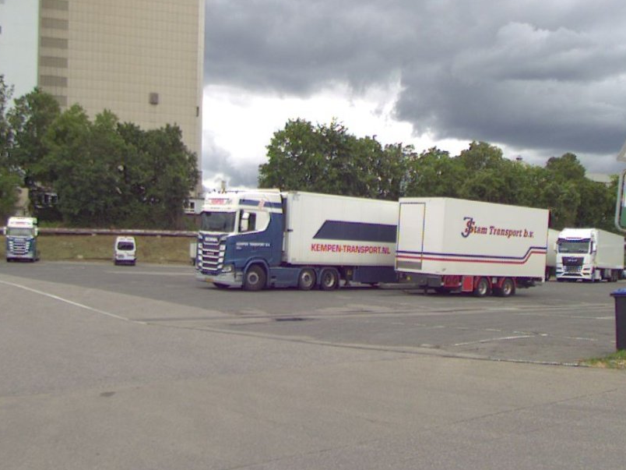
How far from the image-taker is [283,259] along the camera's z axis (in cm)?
3363

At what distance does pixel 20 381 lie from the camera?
7861 millimetres

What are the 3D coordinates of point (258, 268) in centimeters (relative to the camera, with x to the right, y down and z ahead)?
(-219, 127, 3031)

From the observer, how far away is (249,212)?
2955 centimetres

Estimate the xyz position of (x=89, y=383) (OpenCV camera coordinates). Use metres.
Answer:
(-2.39, 1.53, 8.10)

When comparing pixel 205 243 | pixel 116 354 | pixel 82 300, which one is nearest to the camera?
pixel 116 354

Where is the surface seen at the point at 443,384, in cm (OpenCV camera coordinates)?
(145, 162, 868)

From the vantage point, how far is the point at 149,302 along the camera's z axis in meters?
21.5

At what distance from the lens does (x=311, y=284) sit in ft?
106

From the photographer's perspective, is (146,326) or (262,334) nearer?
(262,334)

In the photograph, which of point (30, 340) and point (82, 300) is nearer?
point (30, 340)

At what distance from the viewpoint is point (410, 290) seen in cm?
3265

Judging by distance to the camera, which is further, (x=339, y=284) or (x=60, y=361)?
(x=339, y=284)

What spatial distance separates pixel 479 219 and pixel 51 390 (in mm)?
27630

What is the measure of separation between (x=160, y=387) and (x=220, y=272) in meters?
21.9

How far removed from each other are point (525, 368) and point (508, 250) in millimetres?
25266

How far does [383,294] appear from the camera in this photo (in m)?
29.7

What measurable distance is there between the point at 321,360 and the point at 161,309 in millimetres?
10732

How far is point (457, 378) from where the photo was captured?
9190 mm

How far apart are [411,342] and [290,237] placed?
1903cm

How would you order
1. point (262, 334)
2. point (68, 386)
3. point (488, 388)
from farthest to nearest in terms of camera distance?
point (262, 334)
point (488, 388)
point (68, 386)

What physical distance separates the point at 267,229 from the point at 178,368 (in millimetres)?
21532

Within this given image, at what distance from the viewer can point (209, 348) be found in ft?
37.1
